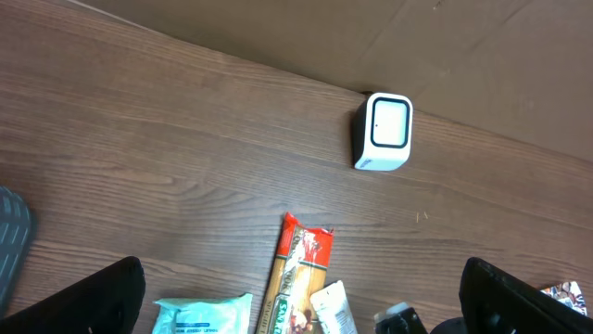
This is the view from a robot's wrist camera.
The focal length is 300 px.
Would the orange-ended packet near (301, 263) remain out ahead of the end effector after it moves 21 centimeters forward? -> yes
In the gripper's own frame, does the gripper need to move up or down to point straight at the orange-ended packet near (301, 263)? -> down
